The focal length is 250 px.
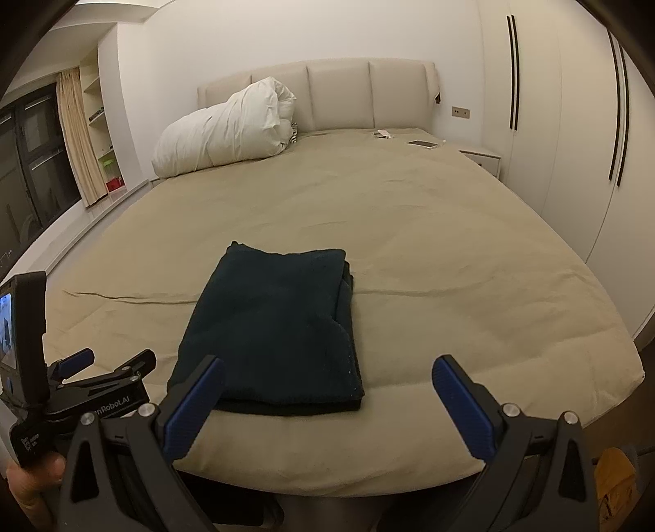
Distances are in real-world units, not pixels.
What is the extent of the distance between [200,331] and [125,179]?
8.211ft

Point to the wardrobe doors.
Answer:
(573, 123)

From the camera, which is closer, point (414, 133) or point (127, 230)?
point (127, 230)

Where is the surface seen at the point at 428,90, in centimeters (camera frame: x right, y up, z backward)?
(79.6, 150.0, -143.6)

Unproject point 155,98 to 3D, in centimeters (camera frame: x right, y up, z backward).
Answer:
(-162.0, 172.9, -146.8)

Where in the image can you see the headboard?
[340,94]

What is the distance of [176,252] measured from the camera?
616 millimetres

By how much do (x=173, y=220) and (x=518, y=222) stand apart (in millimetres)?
1160

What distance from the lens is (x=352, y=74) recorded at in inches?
55.21

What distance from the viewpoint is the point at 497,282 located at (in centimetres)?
40.7

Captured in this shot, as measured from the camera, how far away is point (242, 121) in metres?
1.078

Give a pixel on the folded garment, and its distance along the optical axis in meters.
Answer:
(274,323), 0.388 meters

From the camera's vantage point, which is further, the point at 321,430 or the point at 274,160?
the point at 274,160

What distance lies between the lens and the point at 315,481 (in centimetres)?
21.7

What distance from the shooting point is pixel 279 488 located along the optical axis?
0.212 meters

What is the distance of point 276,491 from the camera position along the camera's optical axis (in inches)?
8.30

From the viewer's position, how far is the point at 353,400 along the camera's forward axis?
28.5 centimetres

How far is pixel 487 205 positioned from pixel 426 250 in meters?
0.375

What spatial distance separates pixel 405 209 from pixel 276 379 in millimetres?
544

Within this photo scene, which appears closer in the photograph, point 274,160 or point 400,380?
point 400,380
